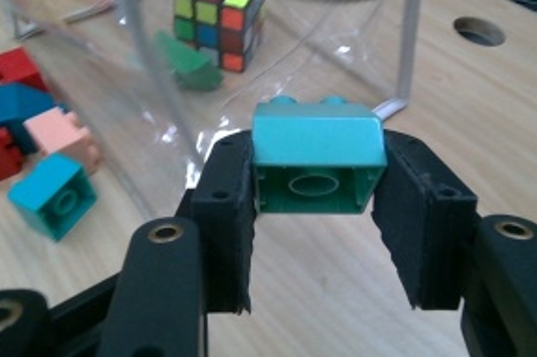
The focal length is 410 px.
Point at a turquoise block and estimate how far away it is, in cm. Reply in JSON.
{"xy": [53, 195], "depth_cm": 19.7}
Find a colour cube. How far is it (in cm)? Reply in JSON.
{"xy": [217, 6], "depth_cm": 27.6}
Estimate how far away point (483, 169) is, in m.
0.274
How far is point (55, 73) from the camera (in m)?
0.300
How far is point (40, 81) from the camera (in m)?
0.258
